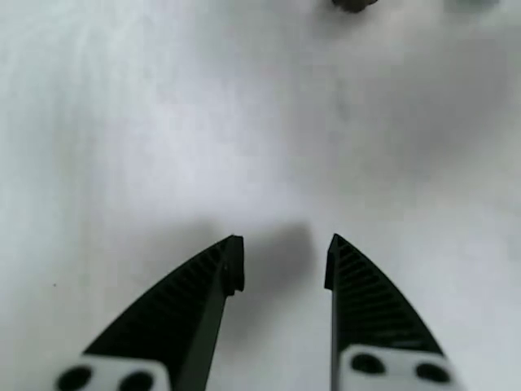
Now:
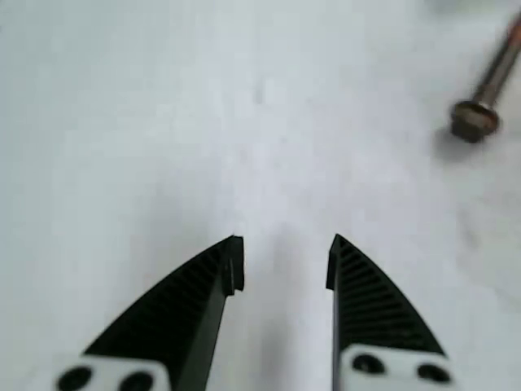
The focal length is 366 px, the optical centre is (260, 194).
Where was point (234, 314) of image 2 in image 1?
[117, 231]
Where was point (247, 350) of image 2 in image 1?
[135, 265]
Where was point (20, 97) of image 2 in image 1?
out of view
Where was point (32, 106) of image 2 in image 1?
out of view
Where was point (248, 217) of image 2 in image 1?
[122, 121]
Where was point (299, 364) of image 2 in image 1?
hidden
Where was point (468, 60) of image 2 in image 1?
out of view
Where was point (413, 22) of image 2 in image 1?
out of view
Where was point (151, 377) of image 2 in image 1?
on the gripper
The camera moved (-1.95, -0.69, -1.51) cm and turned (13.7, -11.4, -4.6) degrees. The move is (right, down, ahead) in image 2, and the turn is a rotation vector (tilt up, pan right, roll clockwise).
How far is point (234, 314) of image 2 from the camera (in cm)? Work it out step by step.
In image 1: (117, 231)
Lens distortion: small
With the camera's turn undone = (117, 231) rotated by (-13.7, 11.4, 4.6) degrees = (185, 310)
Disparity in x = 185 - 234 = -49 px
Pixels from centre = 185 - 260 = -75 px
Depth = (focal length * move right - pixels from centre * move ahead) / disparity = (366 * (-1.95) - (-75) * (-1.51)) / (-49) = (-713.7 - 113.25) / (-49) = -826.95 / (-49) = 16.9 cm
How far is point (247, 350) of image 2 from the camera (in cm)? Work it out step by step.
In image 1: (135, 265)
Lens distortion: small
With the camera's turn undone = (135, 265) rotated by (-13.7, 11.4, 4.6) degrees = (197, 348)
Disparity in x = 197 - 247 = -50 px
Pixels from centre = 197 - 260 = -63 px
Depth = (focal length * move right - pixels from centre * move ahead) / disparity = (366 * (-1.95) - (-63) * (-1.51)) / (-50) = (-713.7 - 95.13) / (-50) = -808.83 / (-50) = 16.2 cm
